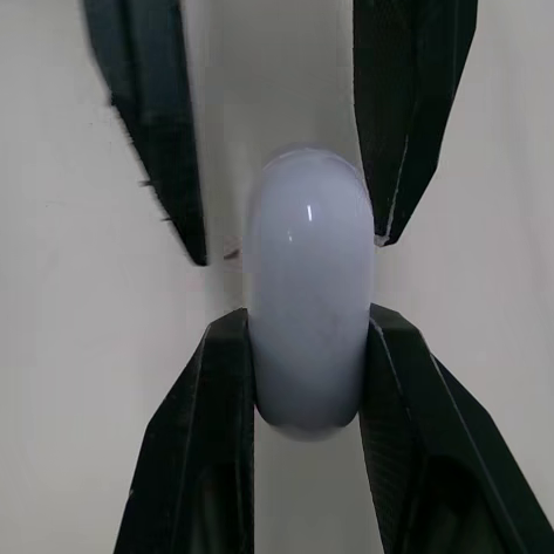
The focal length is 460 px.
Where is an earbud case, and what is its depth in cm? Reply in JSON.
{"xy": [310, 260], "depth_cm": 7.0}
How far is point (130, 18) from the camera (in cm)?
6.8
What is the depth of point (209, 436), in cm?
6.3
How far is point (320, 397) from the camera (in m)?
0.075
